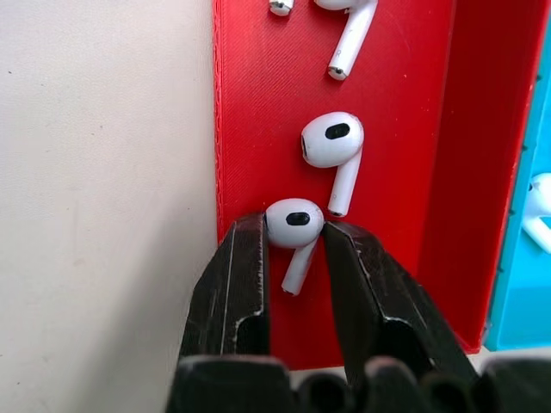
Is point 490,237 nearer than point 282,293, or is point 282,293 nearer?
point 490,237

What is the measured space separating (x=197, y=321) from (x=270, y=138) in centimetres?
5.6

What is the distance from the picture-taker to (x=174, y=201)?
0.100m

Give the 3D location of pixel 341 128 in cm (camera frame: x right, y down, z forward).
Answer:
(1.8, -2.0, 9.0)

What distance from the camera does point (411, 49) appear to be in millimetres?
98

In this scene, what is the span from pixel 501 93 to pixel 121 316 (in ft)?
0.401

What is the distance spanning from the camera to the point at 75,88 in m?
0.090

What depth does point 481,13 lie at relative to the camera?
0.293ft

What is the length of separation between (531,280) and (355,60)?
0.339 ft

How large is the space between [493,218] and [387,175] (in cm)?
3.1

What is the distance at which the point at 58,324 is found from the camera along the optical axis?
4.04 inches

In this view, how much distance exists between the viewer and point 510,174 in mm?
81

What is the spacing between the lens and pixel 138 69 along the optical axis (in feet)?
0.299

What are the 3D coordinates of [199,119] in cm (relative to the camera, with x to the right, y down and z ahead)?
(-2.0, -2.4, 9.6)

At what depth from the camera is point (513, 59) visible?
0.080 meters

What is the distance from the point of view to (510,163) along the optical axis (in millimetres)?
81

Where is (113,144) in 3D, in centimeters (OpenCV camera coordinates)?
(-4.4, -1.7, 9.4)

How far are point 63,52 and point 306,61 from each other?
0.210 ft

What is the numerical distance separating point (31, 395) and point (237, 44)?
12.3cm
